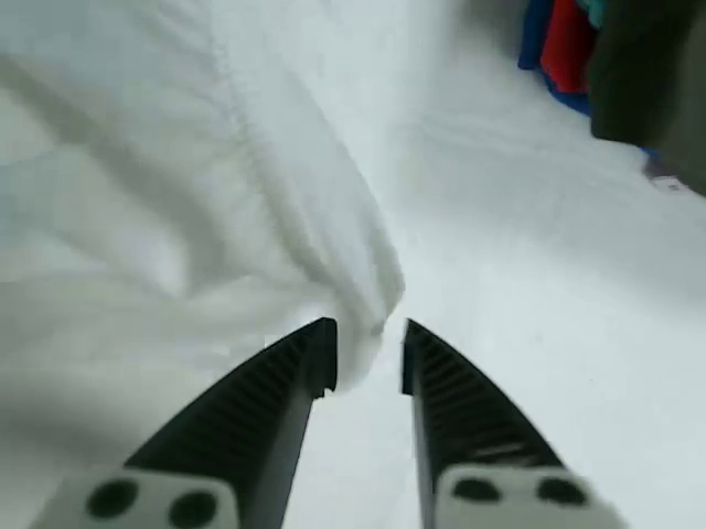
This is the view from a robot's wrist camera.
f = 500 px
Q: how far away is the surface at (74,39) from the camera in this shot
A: 7.1 inches or so.
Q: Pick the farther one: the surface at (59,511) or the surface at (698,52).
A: I'd go with the surface at (698,52).
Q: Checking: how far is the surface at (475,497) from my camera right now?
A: 2.9 inches, roughly.
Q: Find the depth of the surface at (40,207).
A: It's 7.7 inches away.
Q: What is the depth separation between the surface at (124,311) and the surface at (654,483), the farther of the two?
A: The surface at (654,483) is farther by 1.5 inches.
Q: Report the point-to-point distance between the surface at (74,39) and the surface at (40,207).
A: Roughly 2.6 inches in a straight line.
